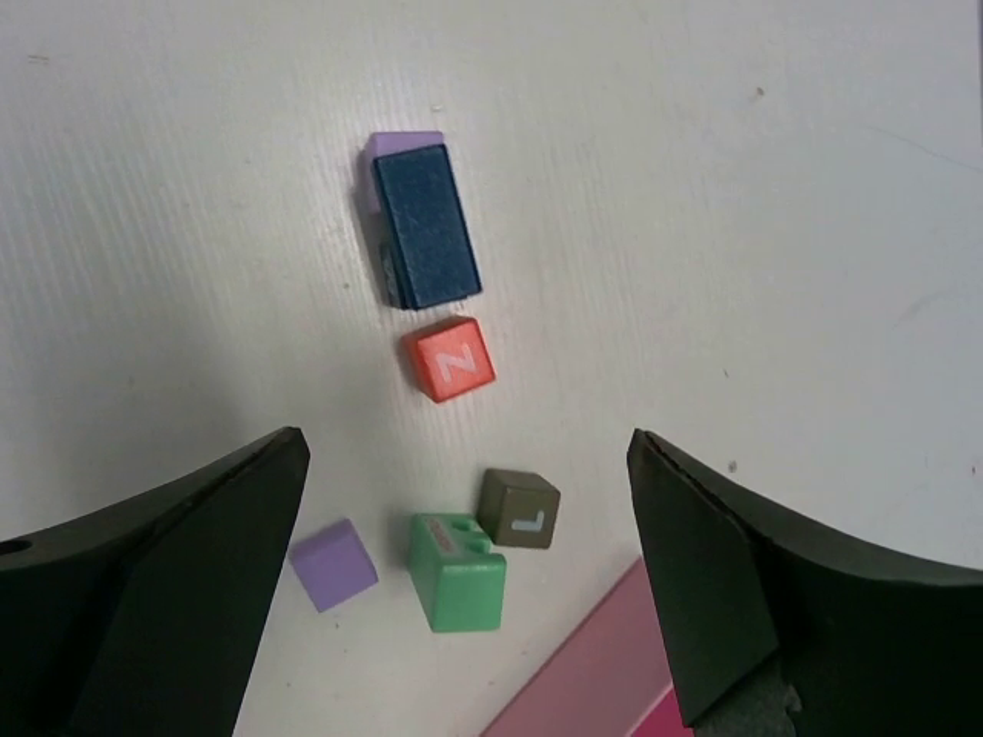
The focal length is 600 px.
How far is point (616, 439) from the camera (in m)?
0.322
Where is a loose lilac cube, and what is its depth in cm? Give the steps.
Pixel: (334, 564)
Endpoints: (316, 533), (350, 597)
Size in the image = √((350 - 316)² + (597 - 533)²) = 72 px
True size ≈ 3.3 cm
Depth = focal length × true size / size in the image = 600 × 3.3 / 72 = 27.5 cm
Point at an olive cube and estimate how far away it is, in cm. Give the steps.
Pixel: (518, 507)
Endpoints: (477, 503), (556, 516)
Size in the image = √((556 - 477)² + (516 - 503)²) = 80 px
True size ≈ 4.0 cm
Depth = focal length × true size / size in the image = 600 × 4.0 / 80 = 30.0 cm
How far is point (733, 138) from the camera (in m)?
0.318
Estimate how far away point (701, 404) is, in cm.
33.5
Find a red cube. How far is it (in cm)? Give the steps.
Pixel: (452, 360)
Endpoints: (415, 372), (484, 345)
Size in the image = √((484 - 415)² + (372 - 345)²) = 74 px
True size ≈ 3.2 cm
Depth = focal length × true size / size in the image = 600 × 3.2 / 74 = 25.9 cm
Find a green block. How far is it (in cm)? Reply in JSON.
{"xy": [458, 573], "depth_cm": 24.0}
